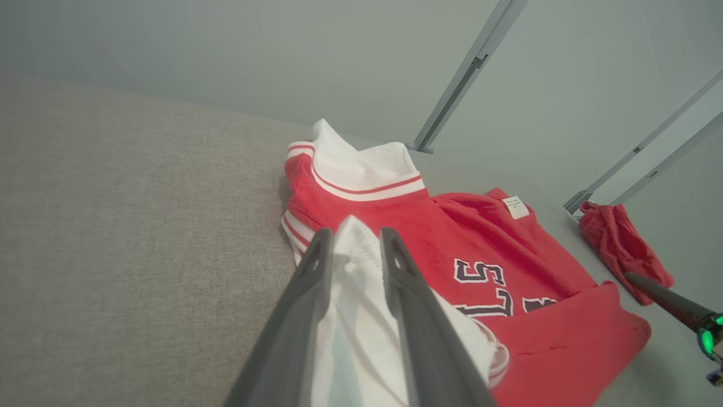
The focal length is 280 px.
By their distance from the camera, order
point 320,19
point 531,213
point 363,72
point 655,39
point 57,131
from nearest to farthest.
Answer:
1. point 57,131
2. point 531,213
3. point 320,19
4. point 363,72
5. point 655,39

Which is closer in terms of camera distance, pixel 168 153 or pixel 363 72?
pixel 168 153

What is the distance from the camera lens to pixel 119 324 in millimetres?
116

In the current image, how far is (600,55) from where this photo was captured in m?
0.720

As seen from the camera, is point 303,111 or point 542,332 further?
point 303,111

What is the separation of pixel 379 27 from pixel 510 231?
1.509 ft

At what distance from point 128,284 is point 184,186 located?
2.99 inches

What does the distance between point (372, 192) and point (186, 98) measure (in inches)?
18.93

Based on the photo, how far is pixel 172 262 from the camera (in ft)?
0.475

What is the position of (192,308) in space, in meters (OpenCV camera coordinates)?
(-0.084, 0.052, 0.133)

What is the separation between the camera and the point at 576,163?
101.8cm

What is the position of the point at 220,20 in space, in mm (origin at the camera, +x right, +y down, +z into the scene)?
(-232, -301, 456)

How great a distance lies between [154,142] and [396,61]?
524 millimetres

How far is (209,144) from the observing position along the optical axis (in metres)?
0.230

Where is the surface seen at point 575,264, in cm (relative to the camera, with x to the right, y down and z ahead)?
(26.5, 7.6, 33.5)

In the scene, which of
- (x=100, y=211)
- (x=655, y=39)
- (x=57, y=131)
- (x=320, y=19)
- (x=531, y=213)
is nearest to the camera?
(x=100, y=211)

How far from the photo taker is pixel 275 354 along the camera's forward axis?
5.8cm

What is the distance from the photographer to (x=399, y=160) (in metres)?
0.270

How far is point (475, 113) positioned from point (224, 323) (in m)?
0.805

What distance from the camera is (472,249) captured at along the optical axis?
0.248 metres

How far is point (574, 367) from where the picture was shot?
193 mm

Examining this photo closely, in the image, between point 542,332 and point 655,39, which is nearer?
point 542,332

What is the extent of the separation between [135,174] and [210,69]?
413 millimetres
